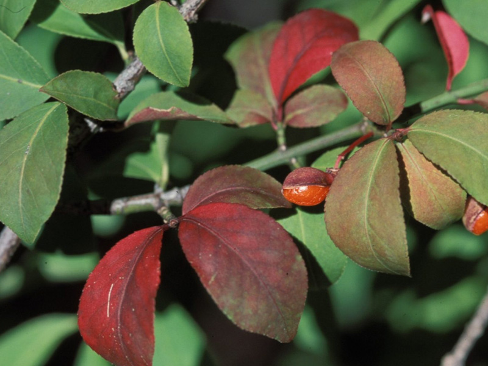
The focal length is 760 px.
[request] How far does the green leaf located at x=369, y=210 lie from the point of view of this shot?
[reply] Depth: 13 cm.
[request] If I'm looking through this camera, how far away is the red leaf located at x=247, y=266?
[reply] 13 cm or so.
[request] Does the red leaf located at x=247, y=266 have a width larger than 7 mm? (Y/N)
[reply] Y
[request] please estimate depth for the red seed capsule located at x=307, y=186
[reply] Depth: 14 cm.
